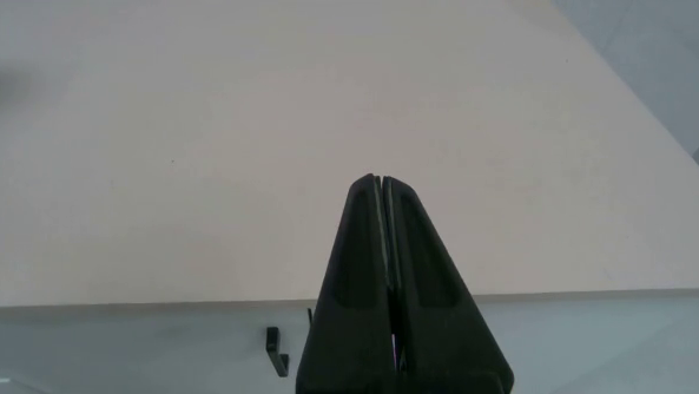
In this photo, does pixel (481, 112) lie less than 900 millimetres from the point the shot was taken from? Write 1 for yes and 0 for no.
1
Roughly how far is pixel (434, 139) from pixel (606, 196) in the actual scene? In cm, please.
Between pixel (434, 139) and pixel (606, 196), the distance is 18.2 centimetres.
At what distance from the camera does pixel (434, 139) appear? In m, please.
Pixel (434, 139) has a depth from the camera of 0.429 metres.
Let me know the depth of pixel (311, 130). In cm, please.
The distance from the camera to pixel (311, 130) is 43.8 centimetres.
